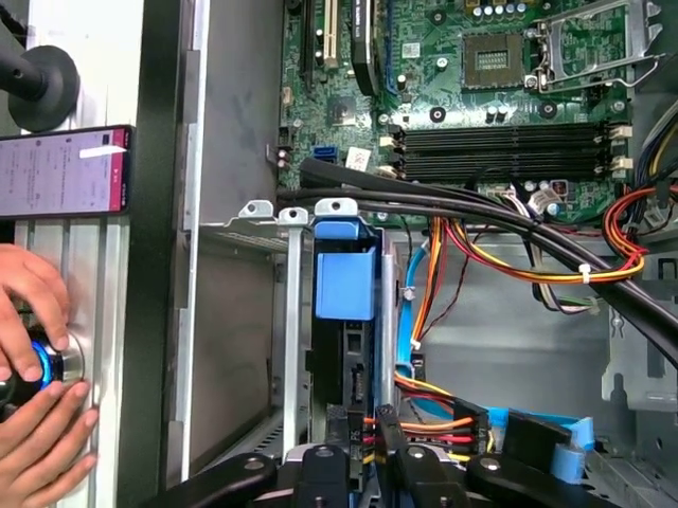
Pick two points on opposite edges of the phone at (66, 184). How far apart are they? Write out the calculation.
Actual size ≈ 7.8 cm
Edges: (63, 131), (69, 215)
Size in the image = sqrt((69 - 63)^2 + (215 - 131)^2) = 84 px
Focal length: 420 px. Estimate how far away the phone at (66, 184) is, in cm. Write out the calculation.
Distance = focal length * actual size / size in the image = 420 * 7.8 / 84 = 39.0 cm
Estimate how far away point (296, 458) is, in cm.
11.2
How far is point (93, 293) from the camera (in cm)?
37.1
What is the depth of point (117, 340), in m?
0.362
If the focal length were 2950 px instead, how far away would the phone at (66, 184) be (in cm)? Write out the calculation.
Distance = focal length * actual size / size in the image = 2950 * 7.8 / 84 = 273.9 cm
